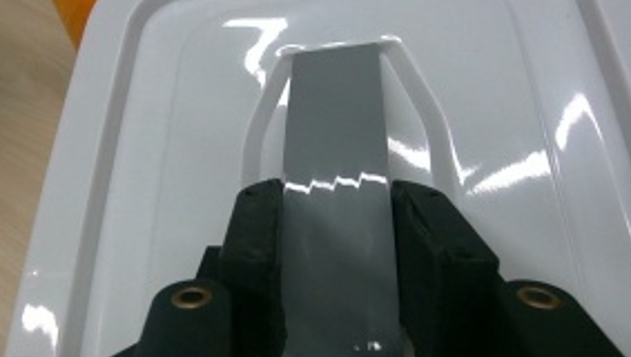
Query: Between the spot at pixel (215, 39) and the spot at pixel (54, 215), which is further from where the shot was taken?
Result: the spot at pixel (215, 39)
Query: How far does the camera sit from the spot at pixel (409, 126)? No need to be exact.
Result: approx. 0.16 m
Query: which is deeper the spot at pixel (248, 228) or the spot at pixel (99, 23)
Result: the spot at pixel (99, 23)
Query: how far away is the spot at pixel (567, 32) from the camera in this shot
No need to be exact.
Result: approx. 0.17 m
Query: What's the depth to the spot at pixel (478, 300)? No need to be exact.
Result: approx. 0.08 m
